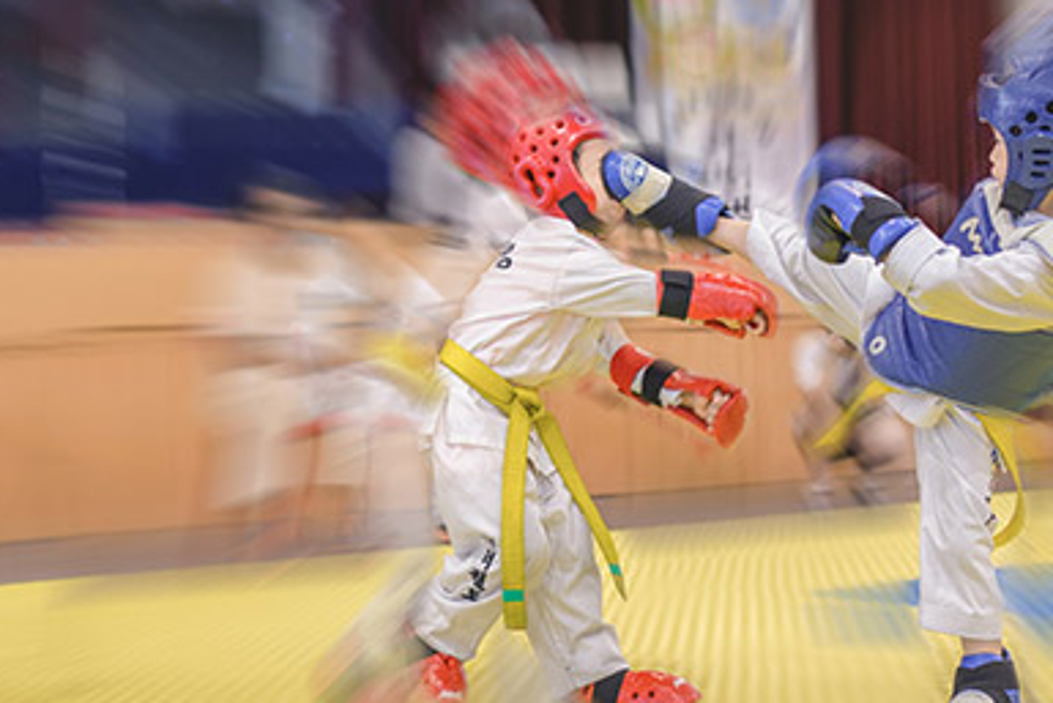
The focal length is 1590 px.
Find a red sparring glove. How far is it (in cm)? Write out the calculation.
Position in the image: (690, 387)
Opposite edges: (614, 359), (742, 422)
Apparent size = sqrt((742 - 614)^2 + (422 - 359)^2) = 143 px
Physical size: about 24.6 cm
Depth = focal length * physical size / apparent size = 1590 * 24.6 / 143 = 273.5 cm
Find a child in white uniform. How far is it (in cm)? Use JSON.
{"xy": [961, 302], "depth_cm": 228.5}
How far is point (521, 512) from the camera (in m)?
2.511
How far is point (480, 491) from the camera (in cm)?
255.7
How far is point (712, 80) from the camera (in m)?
2.980
